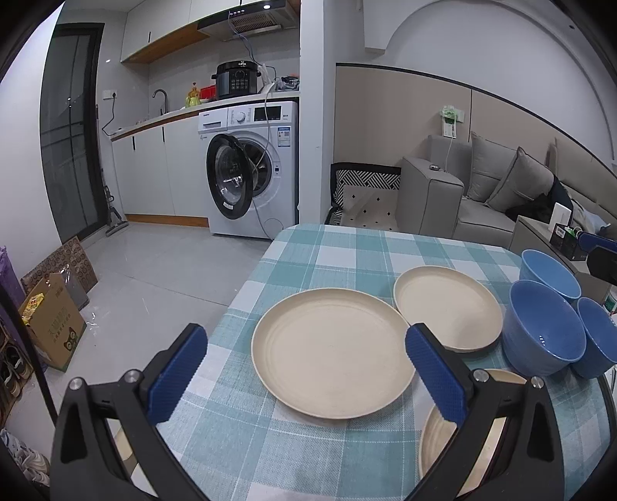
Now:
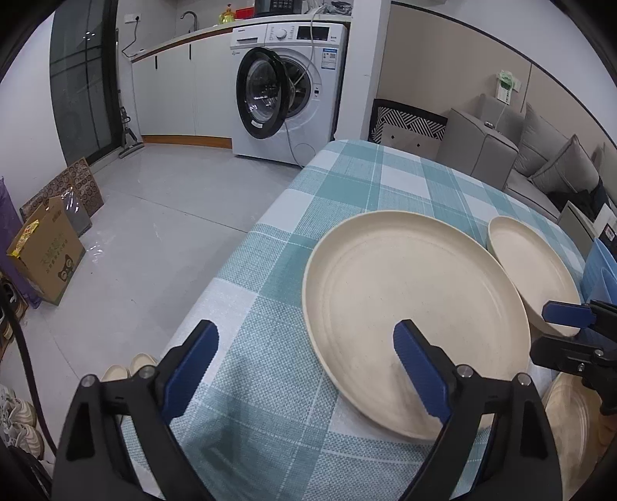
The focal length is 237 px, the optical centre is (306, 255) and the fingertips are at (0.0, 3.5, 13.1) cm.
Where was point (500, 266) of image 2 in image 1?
[396, 312]
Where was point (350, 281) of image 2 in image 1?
[283, 339]
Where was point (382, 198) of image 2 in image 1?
[314, 277]
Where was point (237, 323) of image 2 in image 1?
[220, 366]
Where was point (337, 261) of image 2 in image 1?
[275, 328]
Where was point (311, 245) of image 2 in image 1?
[261, 319]
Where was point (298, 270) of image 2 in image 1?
[251, 336]
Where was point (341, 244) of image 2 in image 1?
[276, 317]
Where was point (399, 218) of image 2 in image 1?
[317, 293]
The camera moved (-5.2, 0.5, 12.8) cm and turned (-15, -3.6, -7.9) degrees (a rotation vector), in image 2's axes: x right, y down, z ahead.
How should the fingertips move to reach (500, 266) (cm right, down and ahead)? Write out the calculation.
In image 1: (396, 312)
Lens distortion: too large to triangulate
Depth ≈ 17.0 cm
Right of the camera ≈ 18.6 cm
Down from the camera ≈ 1.1 cm
From the fingertips = (right, down, depth) - fingertips = (18.6, 1.1, 17.0) - (0.0, 3.5, 13.1) = (18.6, -2.4, 3.9) cm
Between the fingers? no
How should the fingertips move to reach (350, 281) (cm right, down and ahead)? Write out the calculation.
In image 1: (283, 339)
Lens distortion: small
With the camera's turn undone = (283, 339) rotated by (15, 3.6, 7.9) degrees = (292, 271)
Disparity in x = 292 - 350 = -58 px
Pixels from centre = 292 - 306 = -14 px
Depth = (focal length · move right - pixels from centre · move ahead) / disparity = (237 · (-5.2) - (-14) · 12.8) / (-58) = (-1232.4 - (-179.2)) / (-58) = -1053.2 / (-58) = 18.2 cm
Right of the camera = (x - centre x) · depth / focal length = (350 - 306) · 18.2 / 237 = 3.4 cm
Down from the camera = (y - centre y) · depth / focal length = (281 - 255) · 18.2 / 237 = 2.0 cm
From the fingertips = (right, down, depth) - fingertips = (3.4, 2.0, 18.2) - (0.0, 3.5, 13.1) = (3.4, -1.5, 5.1) cm
Between the fingers? no
